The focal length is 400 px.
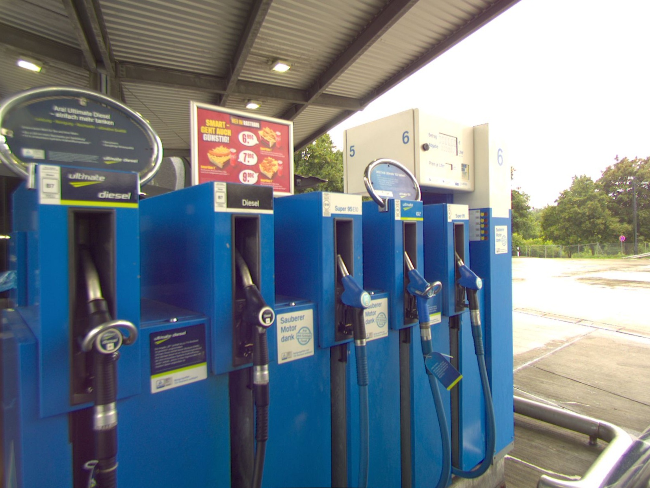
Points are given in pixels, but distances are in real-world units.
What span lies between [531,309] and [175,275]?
27.9 feet

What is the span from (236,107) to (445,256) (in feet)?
102

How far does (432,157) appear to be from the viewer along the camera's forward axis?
6.59ft

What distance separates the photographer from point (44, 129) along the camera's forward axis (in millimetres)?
13480

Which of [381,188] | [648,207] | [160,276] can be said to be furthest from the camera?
[648,207]

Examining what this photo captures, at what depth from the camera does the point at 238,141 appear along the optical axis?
1.56 metres

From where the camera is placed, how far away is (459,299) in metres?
10.4

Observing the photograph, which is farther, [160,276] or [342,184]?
[160,276]

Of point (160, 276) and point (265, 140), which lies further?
point (160, 276)

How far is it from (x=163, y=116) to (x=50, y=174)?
1438mm

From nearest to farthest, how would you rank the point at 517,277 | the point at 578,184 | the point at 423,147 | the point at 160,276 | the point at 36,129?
the point at 423,147 < the point at 160,276 < the point at 36,129 < the point at 517,277 < the point at 578,184

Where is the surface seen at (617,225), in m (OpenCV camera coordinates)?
(33.76, -2.10, 46.51)

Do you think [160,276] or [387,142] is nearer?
[387,142]

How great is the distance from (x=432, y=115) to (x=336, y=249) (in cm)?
71

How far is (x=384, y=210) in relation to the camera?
165cm

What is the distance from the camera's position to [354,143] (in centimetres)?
222

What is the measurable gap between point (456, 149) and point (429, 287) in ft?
36.4

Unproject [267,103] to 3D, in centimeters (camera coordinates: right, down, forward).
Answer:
(-19, -46, 136)

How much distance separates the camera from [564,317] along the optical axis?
8061 millimetres

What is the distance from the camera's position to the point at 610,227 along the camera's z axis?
157 feet

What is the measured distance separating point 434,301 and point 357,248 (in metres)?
8.62

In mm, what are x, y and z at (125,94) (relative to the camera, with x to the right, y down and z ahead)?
(-501, -363, 1010)

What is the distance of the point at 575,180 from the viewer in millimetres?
53498
